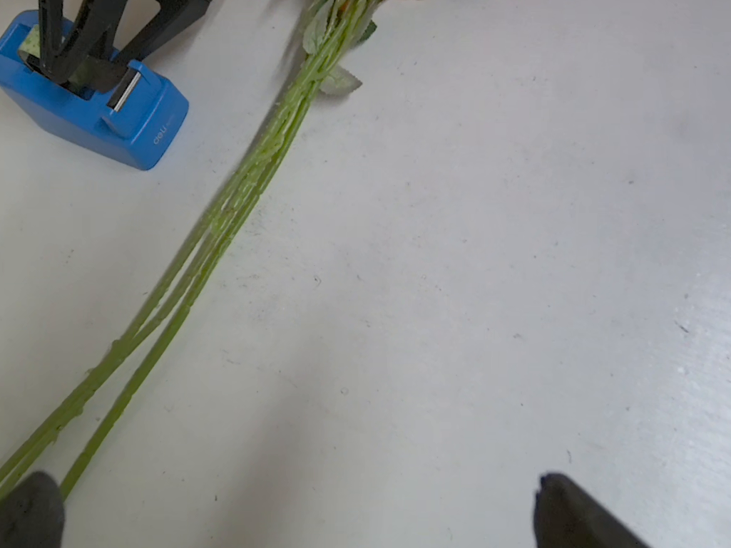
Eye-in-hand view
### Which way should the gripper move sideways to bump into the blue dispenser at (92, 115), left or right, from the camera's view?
left

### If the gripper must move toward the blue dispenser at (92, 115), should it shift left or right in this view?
left

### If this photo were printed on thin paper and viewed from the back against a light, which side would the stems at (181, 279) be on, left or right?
right

